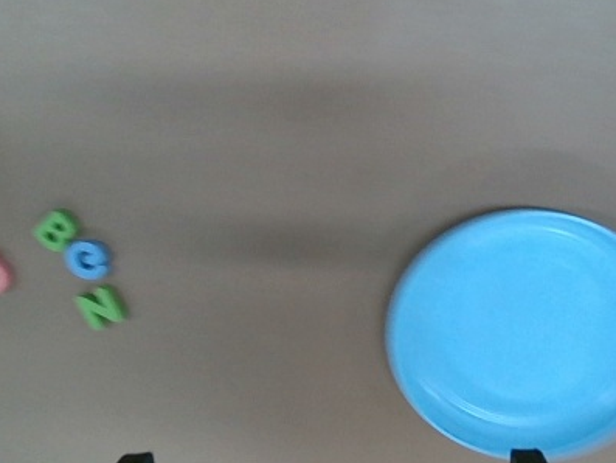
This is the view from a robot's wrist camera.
measured depth of pixel (228, 159) (centimetres) = 45
pixel (228, 423) distance from lens (centimetres) = 52
range to pixel (593, 378) (centimetres) = 43
depth at pixel (357, 199) (centimetres) = 44
